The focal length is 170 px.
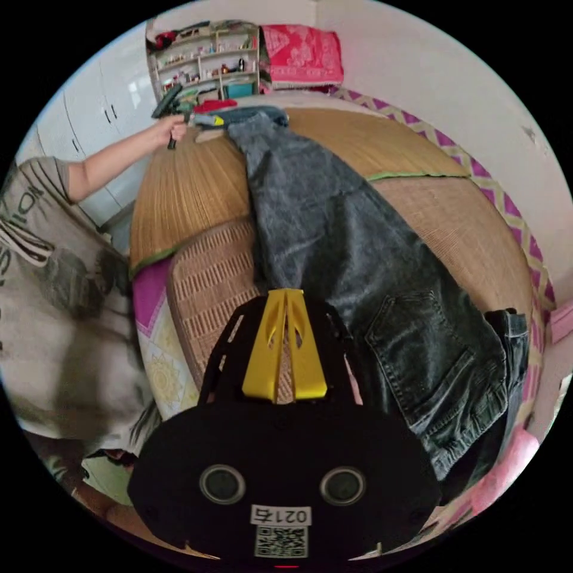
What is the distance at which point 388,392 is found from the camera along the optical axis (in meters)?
0.20

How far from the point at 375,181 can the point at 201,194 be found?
462 mm

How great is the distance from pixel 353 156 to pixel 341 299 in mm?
527

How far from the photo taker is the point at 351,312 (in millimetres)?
242

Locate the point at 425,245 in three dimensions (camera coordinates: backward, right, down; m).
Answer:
(-0.295, 0.299, -0.105)

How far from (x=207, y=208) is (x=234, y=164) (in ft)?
0.63

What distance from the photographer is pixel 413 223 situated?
342 mm

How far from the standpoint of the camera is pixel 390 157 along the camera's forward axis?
1.564ft

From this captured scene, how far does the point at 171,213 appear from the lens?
30.4 centimetres

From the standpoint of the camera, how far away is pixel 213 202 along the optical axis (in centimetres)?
32.1

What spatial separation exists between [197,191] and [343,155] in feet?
1.50

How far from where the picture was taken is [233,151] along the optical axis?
1.355 ft

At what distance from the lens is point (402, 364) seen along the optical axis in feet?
0.67

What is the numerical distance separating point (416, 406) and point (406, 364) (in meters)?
0.07

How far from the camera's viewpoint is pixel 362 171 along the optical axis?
40.4 cm

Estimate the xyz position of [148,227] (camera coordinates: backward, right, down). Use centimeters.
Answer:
(-28.8, -31.1, -14.6)

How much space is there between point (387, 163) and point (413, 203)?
22.5 centimetres

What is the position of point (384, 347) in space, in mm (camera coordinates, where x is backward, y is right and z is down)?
(-215, 136, 76)
